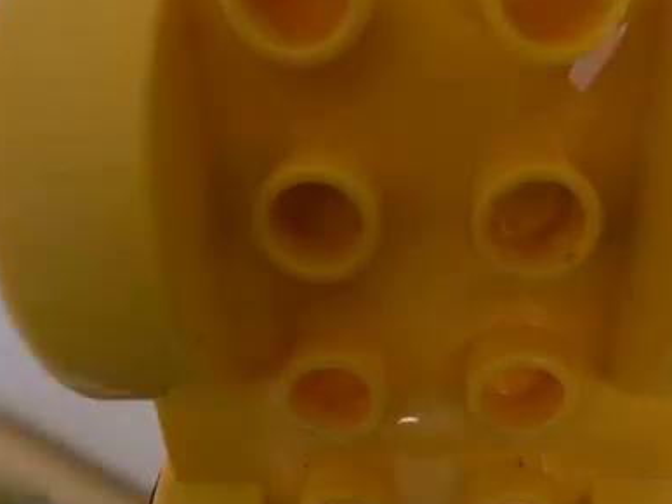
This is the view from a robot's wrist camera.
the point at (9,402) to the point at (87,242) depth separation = 17.9 centimetres
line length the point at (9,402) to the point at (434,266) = 20.9 centimetres
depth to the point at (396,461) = 7.3 centimetres
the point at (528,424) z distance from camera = 6.5 centimetres
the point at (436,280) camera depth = 6.4 centimetres
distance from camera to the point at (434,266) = 6.3 centimetres
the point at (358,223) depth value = 6.1 centimetres
